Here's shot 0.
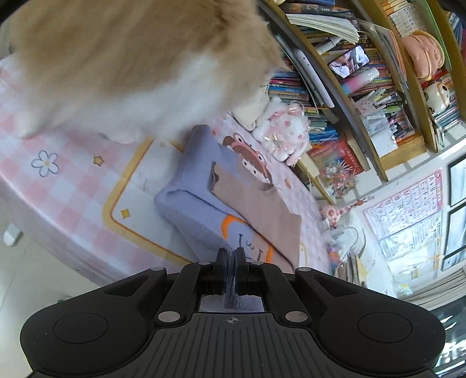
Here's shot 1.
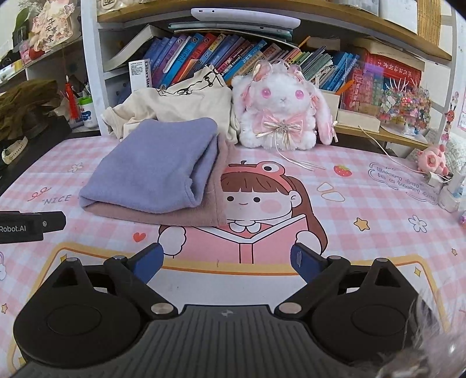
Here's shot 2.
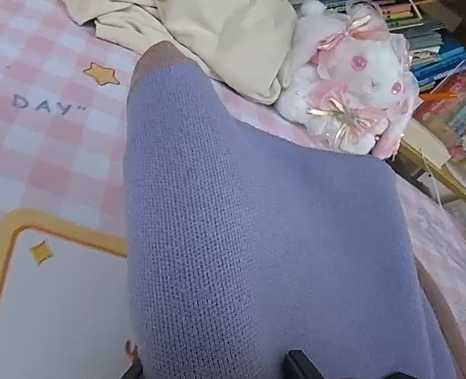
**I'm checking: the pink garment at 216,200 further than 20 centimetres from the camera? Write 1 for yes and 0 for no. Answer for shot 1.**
1

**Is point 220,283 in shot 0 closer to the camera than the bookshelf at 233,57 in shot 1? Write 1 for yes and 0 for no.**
1

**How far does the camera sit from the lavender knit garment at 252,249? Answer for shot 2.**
14.3 centimetres

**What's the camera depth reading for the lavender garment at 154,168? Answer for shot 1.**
29.1 centimetres

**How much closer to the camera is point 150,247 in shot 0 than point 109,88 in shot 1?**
23.9 centimetres

